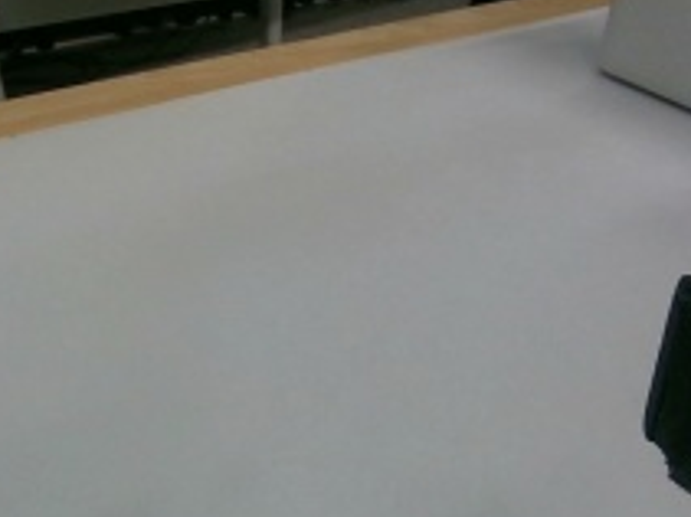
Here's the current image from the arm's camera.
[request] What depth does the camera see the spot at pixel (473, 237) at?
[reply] Roughly 33.7 cm.
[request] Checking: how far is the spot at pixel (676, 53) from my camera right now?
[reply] The spot at pixel (676, 53) sits about 45.5 cm away.
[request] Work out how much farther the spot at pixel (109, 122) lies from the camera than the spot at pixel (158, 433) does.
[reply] About 17.4 cm.
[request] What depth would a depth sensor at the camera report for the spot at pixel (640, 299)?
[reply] Its depth is about 31.1 cm.
